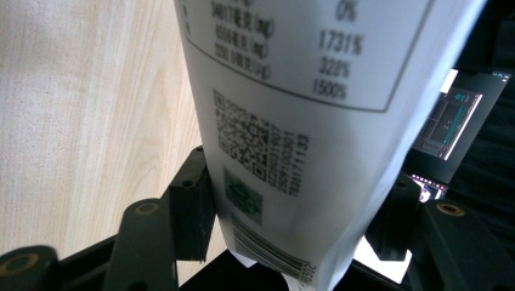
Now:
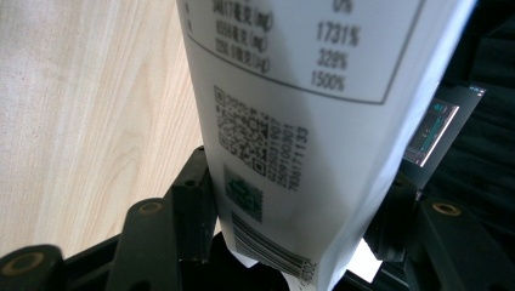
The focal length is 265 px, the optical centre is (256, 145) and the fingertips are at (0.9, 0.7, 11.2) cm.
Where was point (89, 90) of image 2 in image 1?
[108, 100]
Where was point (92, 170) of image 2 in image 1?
[116, 179]
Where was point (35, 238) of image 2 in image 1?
[66, 248]
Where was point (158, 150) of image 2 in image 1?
[177, 157]
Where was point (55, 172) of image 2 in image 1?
[81, 183]
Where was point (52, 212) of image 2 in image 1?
[80, 222]
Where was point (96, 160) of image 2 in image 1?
[118, 169]
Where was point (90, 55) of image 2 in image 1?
[108, 66]
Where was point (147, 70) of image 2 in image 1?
[163, 78]
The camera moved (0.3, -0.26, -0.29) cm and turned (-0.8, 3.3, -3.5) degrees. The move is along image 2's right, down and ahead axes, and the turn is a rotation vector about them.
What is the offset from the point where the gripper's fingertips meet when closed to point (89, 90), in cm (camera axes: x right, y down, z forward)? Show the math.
Match in image 1: (108, 100)
Lens distortion: small
Without the rotation = (108, 100) rotated by (0.8, -3.3, 3.5) degrees = (90, 85)
Parallax in y = 85 - 90 = -5 px, too small to triangulate
Depth ≈ 17.1 cm
Right of the camera = (x - centre x) × depth / focal length = (89 - 256) × 17.1 / 265 = -10.8 cm
Down from the camera = (y - centre y) × depth / focal length = (90 - 145) × 17.1 / 265 = -3.5 cm
From the fingertips = (right, down, depth) - fingertips = (-10.8, -3.5, 17.1) - (0.9, 0.7, 11.2) = (-11.7, -4.2, 5.9) cm
Would closing now pinch that exact spot? no
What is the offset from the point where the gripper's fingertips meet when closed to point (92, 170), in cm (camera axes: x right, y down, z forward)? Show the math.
Match in image 1: (116, 179)
Lens distortion: small
Without the rotation = (116, 179) rotated by (0.8, -3.3, 3.5) degrees = (94, 167)
Parallax in y = 167 - 170 = -3 px, too small to triangulate
Depth ≈ 20.2 cm
Right of the camera = (x - centre x) × depth / focal length = (92 - 256) × 20.2 / 265 = -12.5 cm
Down from the camera = (y - centre y) × depth / focal length = (170 - 145) × 20.2 / 265 = 1.9 cm
From the fingertips = (right, down, depth) - fingertips = (-12.5, 1.9, 20.2) - (0.9, 0.7, 11.2) = (-13.4, 1.2, 9.0) cm
Would closing now pinch that exact spot? no
